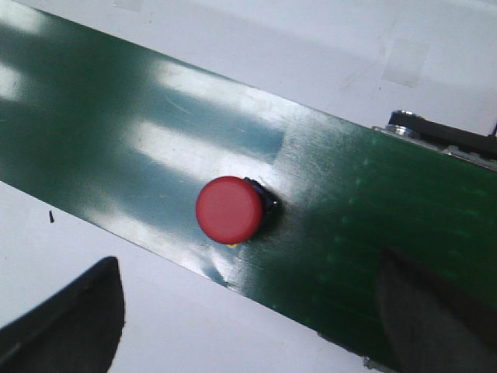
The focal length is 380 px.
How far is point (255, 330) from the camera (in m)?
0.35
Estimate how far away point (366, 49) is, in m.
0.35
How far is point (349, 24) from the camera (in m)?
0.35
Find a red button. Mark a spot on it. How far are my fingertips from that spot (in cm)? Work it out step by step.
Where the fingertips would meet: pixel (255, 282), depth ≈ 11.7 cm
Red button: pixel (228, 209), depth ≈ 17.9 cm
Ahead = object depth - fingertip depth = 17.9 - 11.7 = 6.2 cm
Right of the fingertips ≈ -1.1 cm
Down from the fingertips ≈ -1.7 cm
Straight-line distance = sqrt(ahead^2 + right^2 + down^2) = sqrt(6.2^2 + (-1.1)^2 + (-1.7)^2) = 6.5 cm
